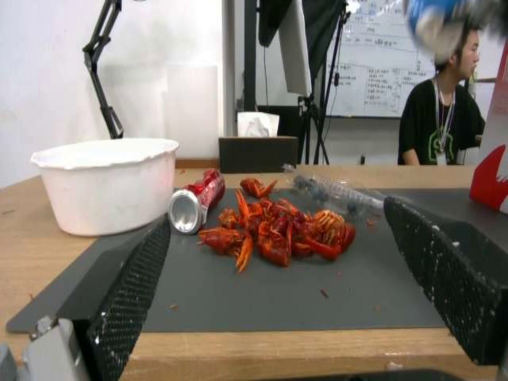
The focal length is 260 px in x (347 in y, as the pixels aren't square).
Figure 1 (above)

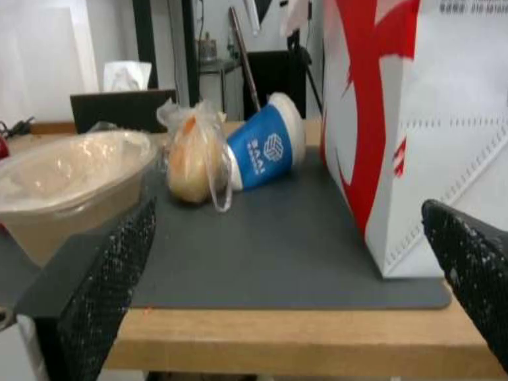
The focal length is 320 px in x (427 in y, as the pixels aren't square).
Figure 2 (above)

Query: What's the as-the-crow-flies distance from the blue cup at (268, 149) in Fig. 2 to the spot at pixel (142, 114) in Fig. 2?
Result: 45.1 cm
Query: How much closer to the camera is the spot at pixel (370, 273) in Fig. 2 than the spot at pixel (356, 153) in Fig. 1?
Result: 258.6 cm
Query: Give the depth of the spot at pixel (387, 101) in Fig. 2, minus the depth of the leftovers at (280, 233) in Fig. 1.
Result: -13.9 cm
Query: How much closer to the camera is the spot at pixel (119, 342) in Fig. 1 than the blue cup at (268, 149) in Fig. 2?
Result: 36.6 cm
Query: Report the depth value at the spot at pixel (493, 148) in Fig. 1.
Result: 51.2 cm
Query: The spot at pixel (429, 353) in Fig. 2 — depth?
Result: 19.3 cm
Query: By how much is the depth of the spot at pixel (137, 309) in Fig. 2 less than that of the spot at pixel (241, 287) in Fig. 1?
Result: 4.9 cm
